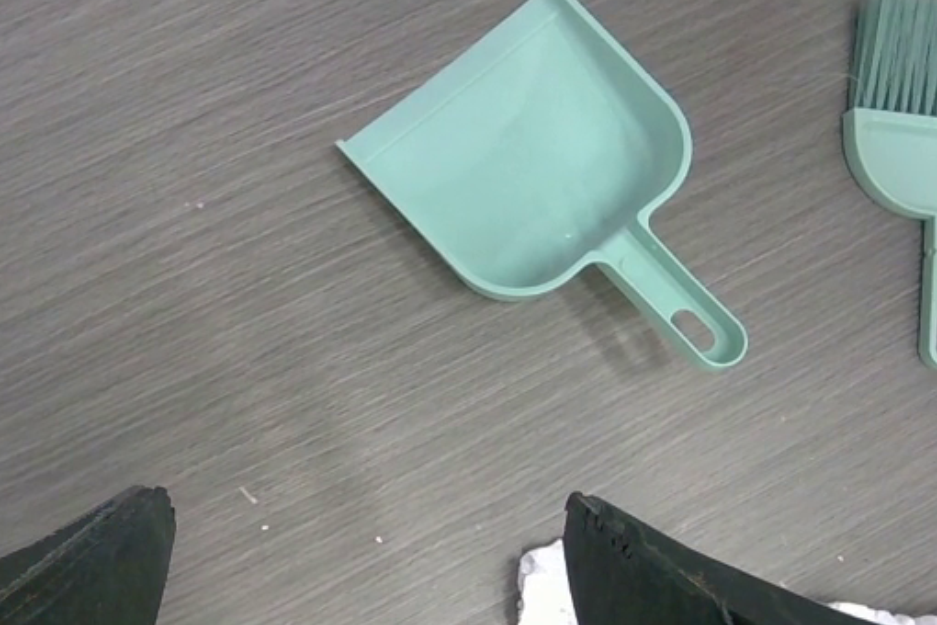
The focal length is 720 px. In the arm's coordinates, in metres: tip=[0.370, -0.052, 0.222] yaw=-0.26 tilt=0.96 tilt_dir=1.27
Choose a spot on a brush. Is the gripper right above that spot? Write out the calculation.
Brush: at (906, 122)
Where the gripper would land: (351, 489)
Gap right in the picture ≈ 0.294 m
Gap up in the picture ≈ 0.191 m
Picture right, in the arm's axes = (cos(yaw), sin(yaw)) = (cos(-0.26), sin(-0.26)) = (0.966, -0.257)
Picture up, in the arm's axes = (-sin(yaw), cos(yaw)) = (0.257, 0.966)
Move = gap right × picture right + gap up × picture up = 0.294 × (0.966, -0.257) + 0.191 × (0.257, 0.966) = (0.333, 0.109) m
New position = tip + move = (0.370, -0.052) + (0.333, 0.109) = (0.703, 0.057) m
Length of the move = √(0.333² + 0.109²) = 0.350 m
Lined up (within 0.02 m)? 0.350 ≥ 0.02, so no
